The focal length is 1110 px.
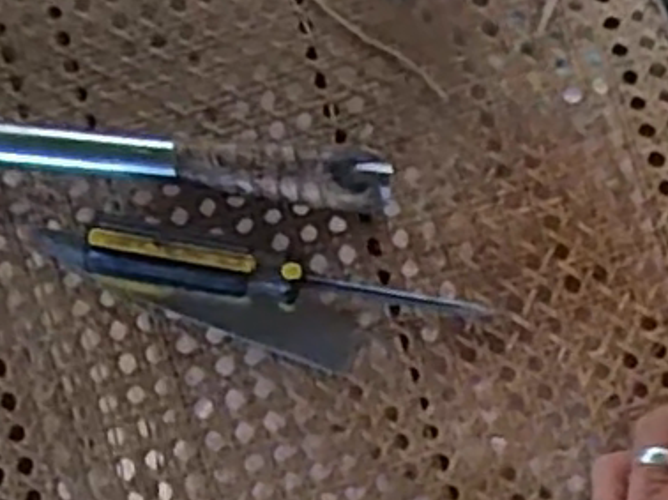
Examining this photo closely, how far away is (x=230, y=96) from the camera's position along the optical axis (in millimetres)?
474

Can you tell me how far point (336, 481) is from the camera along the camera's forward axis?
1.469ft

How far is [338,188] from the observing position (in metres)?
0.446

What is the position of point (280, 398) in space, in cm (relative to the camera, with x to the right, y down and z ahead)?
(-2.2, 6.1, 45.5)

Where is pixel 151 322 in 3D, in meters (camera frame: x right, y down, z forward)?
(-0.076, 0.030, 0.461)

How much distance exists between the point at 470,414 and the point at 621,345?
2.71 inches

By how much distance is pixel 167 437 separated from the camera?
452mm

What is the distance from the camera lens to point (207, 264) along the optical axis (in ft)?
1.429

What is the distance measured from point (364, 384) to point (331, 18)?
0.509 feet

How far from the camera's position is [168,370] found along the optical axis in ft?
1.499

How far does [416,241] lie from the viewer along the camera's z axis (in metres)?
0.466

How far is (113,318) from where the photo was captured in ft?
1.515

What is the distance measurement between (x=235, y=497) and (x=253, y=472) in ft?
0.041

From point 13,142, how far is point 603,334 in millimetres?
256

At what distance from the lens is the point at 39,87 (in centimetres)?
47.5

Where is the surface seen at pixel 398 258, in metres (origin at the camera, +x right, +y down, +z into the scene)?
(0.027, 0.004, 0.464)

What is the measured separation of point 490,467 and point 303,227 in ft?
0.415

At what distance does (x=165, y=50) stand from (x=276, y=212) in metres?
0.084
